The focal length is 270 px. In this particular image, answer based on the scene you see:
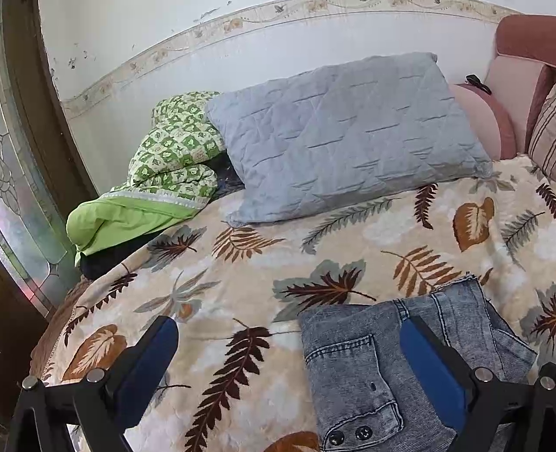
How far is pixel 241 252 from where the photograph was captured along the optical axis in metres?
0.514

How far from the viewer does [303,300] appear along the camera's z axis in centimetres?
38.1

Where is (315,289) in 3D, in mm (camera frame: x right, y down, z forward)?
(56, 96, 395)

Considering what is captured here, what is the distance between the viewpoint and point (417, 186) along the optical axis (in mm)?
547

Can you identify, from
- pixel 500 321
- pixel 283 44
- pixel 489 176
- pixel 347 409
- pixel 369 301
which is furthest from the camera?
pixel 283 44

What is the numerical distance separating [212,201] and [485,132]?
834 millimetres

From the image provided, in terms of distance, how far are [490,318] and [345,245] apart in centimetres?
27.9

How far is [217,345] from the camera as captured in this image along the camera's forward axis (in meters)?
0.337

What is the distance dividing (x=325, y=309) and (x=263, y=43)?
2.921 feet

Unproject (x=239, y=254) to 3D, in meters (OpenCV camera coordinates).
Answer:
(-0.075, 0.055, 0.512)

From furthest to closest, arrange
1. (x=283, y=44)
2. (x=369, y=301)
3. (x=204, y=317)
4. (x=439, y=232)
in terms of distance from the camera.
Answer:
(x=283, y=44), (x=439, y=232), (x=204, y=317), (x=369, y=301)

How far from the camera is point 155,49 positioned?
79.0 cm

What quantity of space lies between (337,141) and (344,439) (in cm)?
53.5

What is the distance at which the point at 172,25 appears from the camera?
0.741m

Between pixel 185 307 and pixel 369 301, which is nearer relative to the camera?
pixel 369 301

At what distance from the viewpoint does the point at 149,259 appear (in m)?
0.572

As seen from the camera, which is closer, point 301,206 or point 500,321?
point 500,321

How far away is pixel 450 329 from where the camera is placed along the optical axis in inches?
8.83

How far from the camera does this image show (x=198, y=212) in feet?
2.169

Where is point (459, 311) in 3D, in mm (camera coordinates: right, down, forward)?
(200, 91, 235)

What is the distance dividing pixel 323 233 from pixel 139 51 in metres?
0.996

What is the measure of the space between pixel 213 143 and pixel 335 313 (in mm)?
559

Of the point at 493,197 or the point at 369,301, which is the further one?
the point at 493,197
